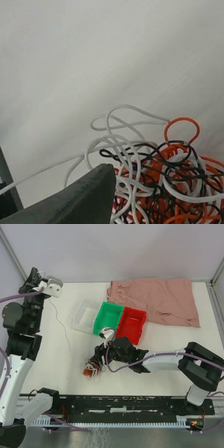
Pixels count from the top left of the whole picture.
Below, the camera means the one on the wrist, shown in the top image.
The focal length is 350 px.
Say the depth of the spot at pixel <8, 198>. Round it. 32 centimeters
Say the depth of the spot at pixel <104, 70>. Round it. 30 centimeters
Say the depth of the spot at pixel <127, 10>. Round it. 31 centimeters
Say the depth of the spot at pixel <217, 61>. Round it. 25 centimeters
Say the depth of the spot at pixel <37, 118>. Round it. 33 centimeters
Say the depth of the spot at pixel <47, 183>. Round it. 30 centimeters
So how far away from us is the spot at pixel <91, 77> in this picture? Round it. 31 centimeters
